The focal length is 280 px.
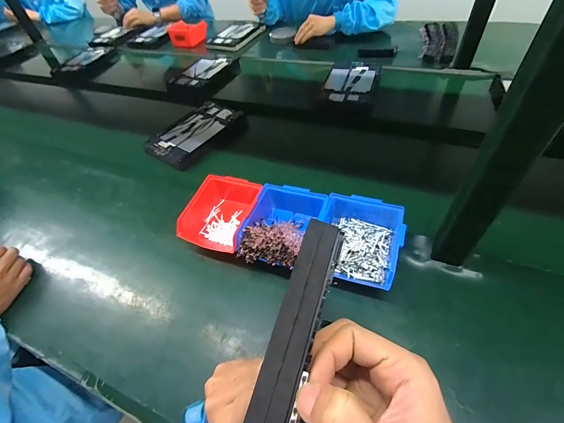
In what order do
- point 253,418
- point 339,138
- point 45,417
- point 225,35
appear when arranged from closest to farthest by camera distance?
point 253,418 < point 45,417 < point 339,138 < point 225,35

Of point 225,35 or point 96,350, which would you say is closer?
point 96,350

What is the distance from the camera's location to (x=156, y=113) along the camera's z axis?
1785mm

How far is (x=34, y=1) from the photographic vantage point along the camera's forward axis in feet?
5.627

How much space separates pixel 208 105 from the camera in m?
0.817

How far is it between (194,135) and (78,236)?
13.83 inches

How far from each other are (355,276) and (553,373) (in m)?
0.251

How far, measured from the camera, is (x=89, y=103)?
1601 millimetres

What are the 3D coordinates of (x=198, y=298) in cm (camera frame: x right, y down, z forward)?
(-13.5, 14.2, 46.1)

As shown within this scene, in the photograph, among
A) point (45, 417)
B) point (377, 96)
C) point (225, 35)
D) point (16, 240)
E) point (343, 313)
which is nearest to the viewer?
point (343, 313)

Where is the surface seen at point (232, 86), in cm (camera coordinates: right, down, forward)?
(-21.2, -54.0, 122.9)

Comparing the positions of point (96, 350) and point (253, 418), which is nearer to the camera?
point (253, 418)

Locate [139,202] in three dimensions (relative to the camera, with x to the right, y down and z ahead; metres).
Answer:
(-0.309, -0.020, 0.615)

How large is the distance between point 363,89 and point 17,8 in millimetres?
1703

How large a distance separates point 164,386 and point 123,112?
1771mm

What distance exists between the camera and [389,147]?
761 millimetres

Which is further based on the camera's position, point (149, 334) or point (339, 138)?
point (339, 138)

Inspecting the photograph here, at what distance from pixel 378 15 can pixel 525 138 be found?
36.10 inches

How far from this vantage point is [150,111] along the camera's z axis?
1770mm

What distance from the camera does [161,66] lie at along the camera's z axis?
153.7cm

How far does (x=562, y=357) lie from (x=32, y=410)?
842 mm

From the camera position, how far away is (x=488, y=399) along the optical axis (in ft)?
1.095

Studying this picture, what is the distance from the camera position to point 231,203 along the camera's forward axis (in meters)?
0.583
